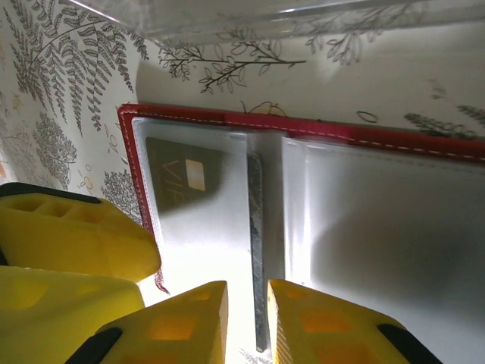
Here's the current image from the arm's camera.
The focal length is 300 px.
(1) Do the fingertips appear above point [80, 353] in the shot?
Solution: yes
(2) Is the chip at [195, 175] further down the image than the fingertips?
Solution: no
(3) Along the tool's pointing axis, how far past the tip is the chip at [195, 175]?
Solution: 3.2 centimeters
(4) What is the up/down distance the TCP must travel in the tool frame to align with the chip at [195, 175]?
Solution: up 2.7 centimeters
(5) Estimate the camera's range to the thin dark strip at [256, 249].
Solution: 10.6 centimeters
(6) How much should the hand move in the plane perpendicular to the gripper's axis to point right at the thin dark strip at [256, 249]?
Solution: right 0.3 centimeters; up 0.5 centimeters
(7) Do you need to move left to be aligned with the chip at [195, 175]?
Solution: yes
